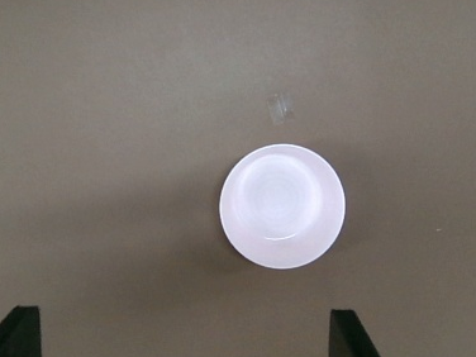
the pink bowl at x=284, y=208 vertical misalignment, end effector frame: Down 1.8 in.
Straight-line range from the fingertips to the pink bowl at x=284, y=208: 13.8 in.
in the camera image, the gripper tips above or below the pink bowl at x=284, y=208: Below.
